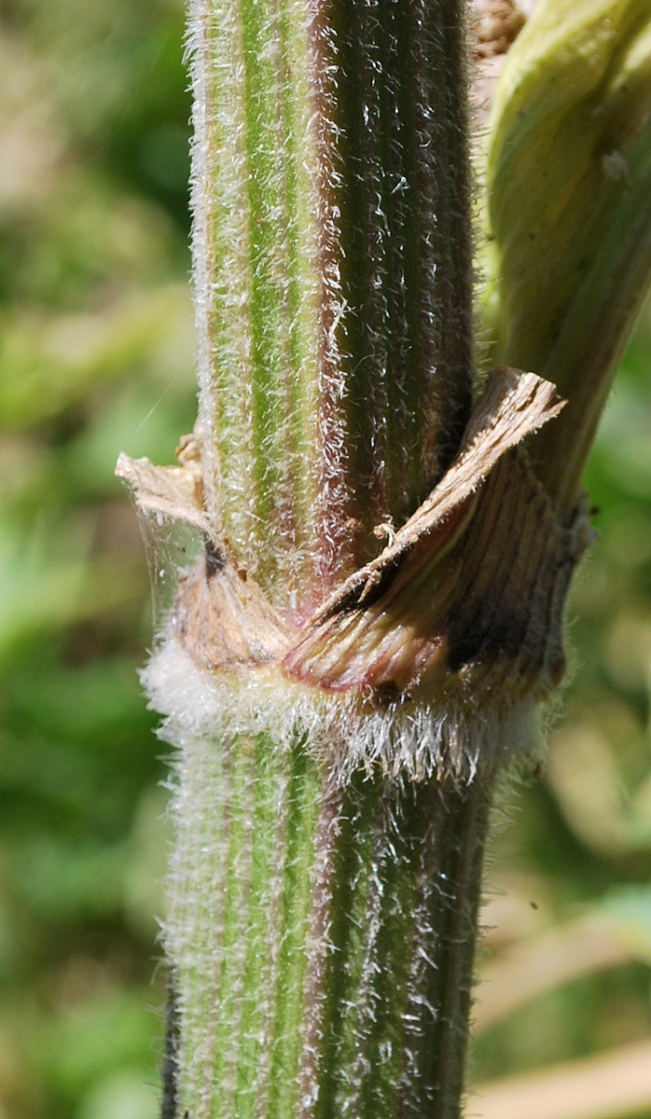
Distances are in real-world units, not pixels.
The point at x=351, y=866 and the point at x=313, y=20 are 7 centimetres apart.
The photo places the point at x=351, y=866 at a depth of 16 centimetres.
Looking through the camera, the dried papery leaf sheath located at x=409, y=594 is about 16 centimetres away.
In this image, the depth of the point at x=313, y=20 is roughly 15 centimetres.
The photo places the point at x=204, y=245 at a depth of 16 centimetres.
